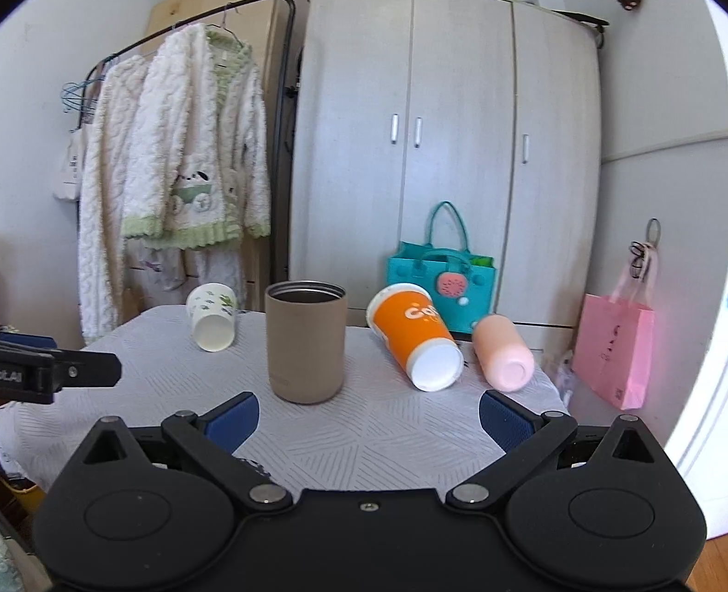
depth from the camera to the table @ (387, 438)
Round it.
Approximately 0.27m.
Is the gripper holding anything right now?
No, nothing.
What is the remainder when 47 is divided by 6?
The remainder is 5.
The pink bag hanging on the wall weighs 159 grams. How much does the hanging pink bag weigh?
The hanging pink bag weighs 159 grams.
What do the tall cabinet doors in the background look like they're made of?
Pale wood or wood-effect board.
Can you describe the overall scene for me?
Several cups stand or lie on a pale, patterned surface in front of the black gripper. Behind them are a tall, light-coloured cabinet, a teal bag and a rack of fluffy clothes. A pink bag hangs on the wall to the right.
